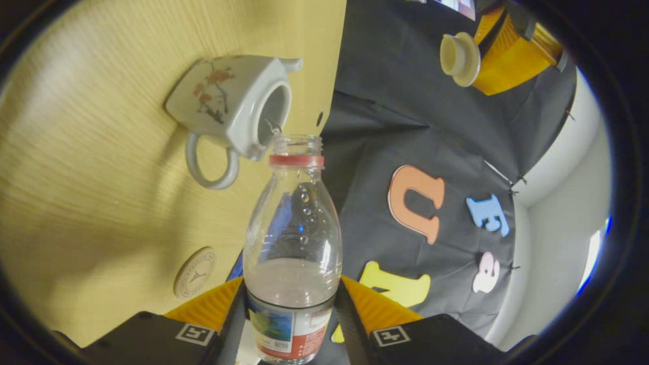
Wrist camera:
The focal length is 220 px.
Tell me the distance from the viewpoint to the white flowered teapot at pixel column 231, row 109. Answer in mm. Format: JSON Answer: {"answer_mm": 73}
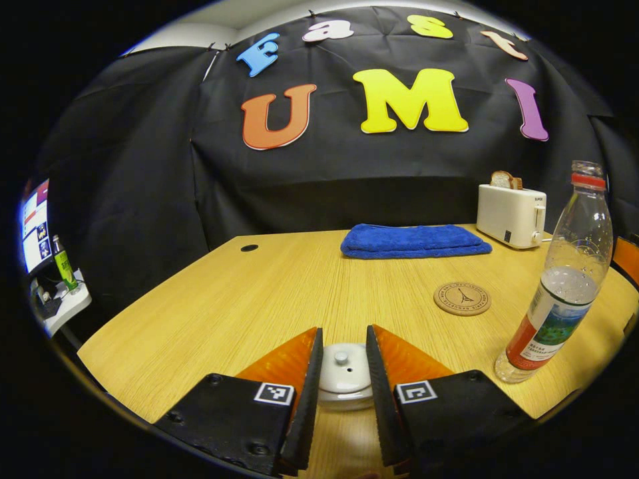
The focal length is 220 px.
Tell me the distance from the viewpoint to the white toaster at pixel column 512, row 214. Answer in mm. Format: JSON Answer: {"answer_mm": 330}
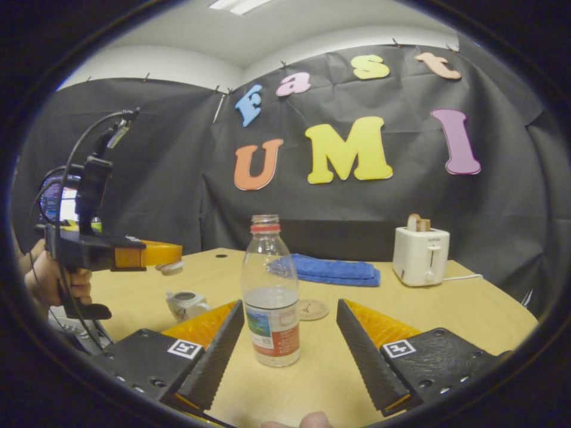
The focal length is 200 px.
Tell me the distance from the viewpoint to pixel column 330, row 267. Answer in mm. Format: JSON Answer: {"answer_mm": 559}
